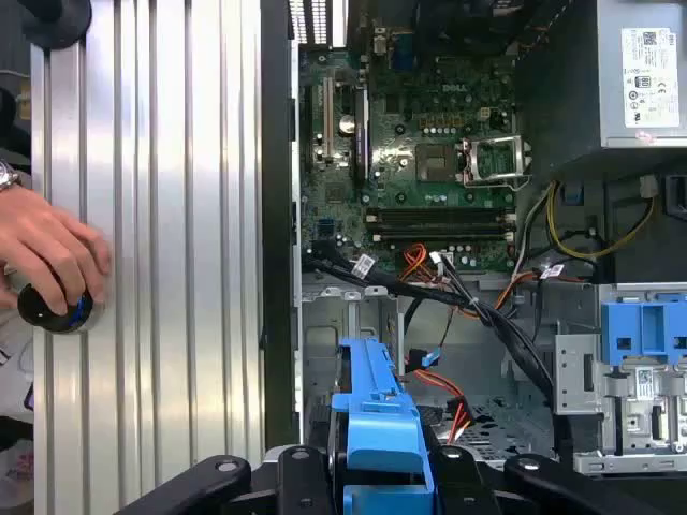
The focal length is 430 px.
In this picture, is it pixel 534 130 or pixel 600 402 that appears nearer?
pixel 600 402

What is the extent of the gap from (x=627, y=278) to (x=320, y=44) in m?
0.414

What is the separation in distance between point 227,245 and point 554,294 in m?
0.341

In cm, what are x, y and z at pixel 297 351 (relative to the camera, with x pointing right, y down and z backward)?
(-3.1, 6.5, -31.0)

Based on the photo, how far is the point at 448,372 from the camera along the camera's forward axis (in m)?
0.481

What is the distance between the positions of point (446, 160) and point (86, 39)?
43.5 cm

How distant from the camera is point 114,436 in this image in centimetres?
47.4

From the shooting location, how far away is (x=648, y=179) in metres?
0.398

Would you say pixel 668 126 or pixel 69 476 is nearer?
pixel 668 126

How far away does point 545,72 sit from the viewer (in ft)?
1.345

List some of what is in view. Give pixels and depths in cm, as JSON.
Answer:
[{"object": "slatted aluminium table", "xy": [162, 269], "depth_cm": 47.9}]

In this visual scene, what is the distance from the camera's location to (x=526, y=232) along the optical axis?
0.466 m

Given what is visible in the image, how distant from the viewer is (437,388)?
18.85 inches

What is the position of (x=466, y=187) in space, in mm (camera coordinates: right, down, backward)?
(137, -82, -464)

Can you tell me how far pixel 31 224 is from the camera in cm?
41.8

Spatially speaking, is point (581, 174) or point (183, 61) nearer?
point (581, 174)

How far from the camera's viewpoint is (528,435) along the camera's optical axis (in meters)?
0.376

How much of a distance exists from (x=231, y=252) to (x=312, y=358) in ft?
0.493
